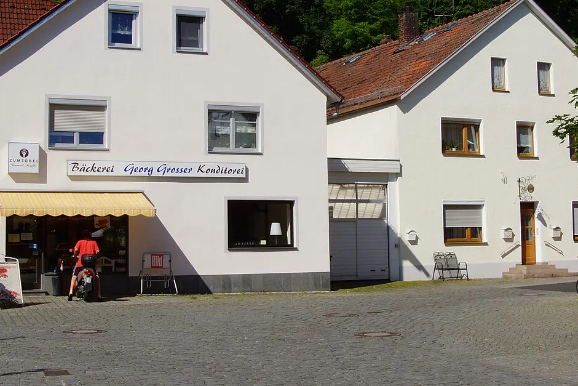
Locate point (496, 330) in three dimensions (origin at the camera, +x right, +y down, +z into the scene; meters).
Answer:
(3.61, 2.38, 17.65)

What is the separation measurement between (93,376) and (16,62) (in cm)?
1549

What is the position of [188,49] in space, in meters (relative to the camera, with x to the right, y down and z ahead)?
(-2.81, -4.01, 27.99)

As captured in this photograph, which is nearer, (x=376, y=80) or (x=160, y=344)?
(x=160, y=344)

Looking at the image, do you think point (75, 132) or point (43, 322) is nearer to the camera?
point (43, 322)

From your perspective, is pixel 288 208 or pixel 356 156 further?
pixel 356 156

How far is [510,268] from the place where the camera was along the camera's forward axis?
3524cm

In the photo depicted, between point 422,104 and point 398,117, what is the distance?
1.15 meters

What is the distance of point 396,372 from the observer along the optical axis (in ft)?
41.9

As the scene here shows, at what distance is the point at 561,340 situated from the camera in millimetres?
16117

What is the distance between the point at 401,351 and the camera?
48.9 ft

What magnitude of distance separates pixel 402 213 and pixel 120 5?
11.8 metres

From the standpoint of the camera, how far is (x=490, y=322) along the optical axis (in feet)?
62.2

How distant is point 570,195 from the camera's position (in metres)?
36.9

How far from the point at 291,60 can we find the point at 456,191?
867cm

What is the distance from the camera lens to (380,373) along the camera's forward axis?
1268 cm

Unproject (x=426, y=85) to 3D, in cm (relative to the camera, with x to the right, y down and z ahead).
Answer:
(469, -365, 3419)

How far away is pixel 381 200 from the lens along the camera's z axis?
33368 millimetres

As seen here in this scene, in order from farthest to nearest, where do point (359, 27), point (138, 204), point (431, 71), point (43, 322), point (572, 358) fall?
point (359, 27) → point (431, 71) → point (138, 204) → point (43, 322) → point (572, 358)

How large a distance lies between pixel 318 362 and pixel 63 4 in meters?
15.8

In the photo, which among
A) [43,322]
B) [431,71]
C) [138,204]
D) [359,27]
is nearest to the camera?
[43,322]

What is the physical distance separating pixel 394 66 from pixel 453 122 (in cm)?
399

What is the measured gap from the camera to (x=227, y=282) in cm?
2789
